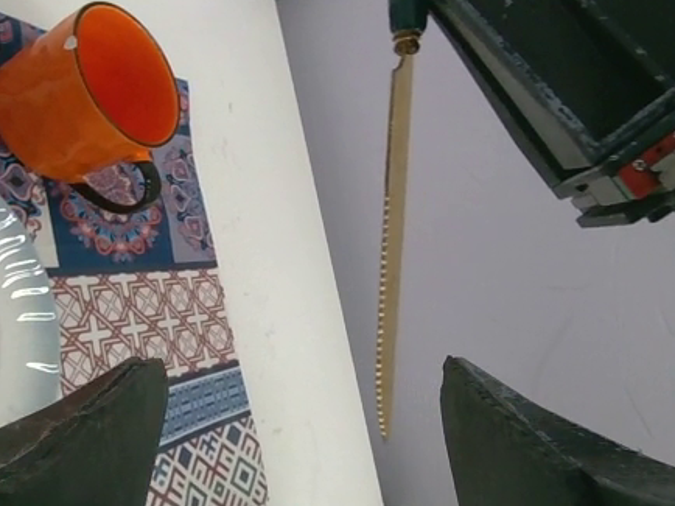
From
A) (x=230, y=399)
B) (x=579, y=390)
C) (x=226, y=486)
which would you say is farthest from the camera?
(x=579, y=390)

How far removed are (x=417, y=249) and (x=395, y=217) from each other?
60.2cm

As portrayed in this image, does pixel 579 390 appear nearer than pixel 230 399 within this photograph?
No

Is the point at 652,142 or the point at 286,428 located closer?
the point at 652,142

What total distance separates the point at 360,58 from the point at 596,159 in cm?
70.3

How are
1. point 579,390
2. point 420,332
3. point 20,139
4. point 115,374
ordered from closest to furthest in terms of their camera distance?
point 115,374, point 20,139, point 579,390, point 420,332

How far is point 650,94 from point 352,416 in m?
0.615

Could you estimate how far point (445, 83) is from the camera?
0.765 m

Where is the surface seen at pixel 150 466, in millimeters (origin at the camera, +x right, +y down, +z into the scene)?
(-42, 48, 132)

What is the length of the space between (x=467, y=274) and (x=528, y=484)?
672 millimetres

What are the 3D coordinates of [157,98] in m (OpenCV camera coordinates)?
(-0.121, -0.103, 0.411)

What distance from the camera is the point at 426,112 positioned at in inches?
30.43

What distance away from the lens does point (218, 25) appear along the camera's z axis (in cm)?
65.5

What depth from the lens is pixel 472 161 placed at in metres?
0.750

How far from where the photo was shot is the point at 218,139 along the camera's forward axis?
1.974 feet

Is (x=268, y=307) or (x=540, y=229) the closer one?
(x=268, y=307)

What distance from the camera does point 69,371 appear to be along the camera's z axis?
373 millimetres

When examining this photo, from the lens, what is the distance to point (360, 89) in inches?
31.85

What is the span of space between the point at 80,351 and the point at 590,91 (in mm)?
341

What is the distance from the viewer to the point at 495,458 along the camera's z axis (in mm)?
105

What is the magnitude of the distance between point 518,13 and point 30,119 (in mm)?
302

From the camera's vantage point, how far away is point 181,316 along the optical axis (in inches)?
19.07

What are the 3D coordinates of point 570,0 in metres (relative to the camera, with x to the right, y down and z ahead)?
(0.056, -0.061, 0.156)
